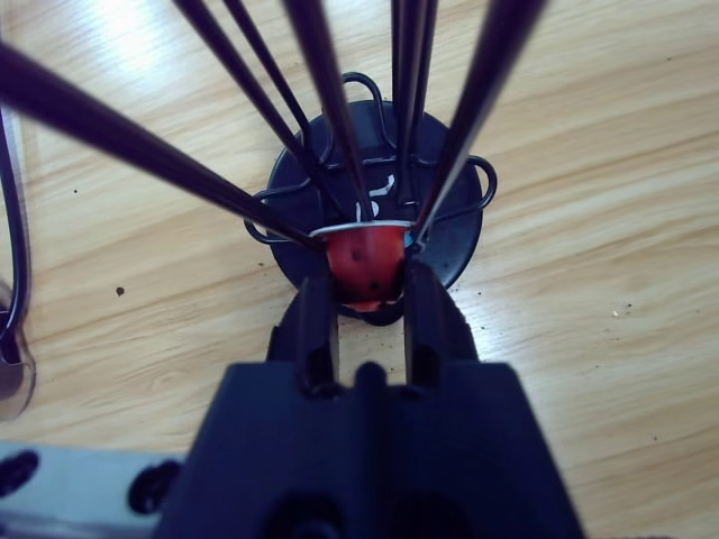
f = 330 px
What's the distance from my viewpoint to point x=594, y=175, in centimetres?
16.8 centimetres.
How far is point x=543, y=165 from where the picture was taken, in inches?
6.7 inches.
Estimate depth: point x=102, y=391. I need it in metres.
0.190 metres.
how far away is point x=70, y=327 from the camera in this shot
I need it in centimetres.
19.2 centimetres.
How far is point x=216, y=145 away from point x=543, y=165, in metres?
0.174 metres.
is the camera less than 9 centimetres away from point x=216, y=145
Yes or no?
No.
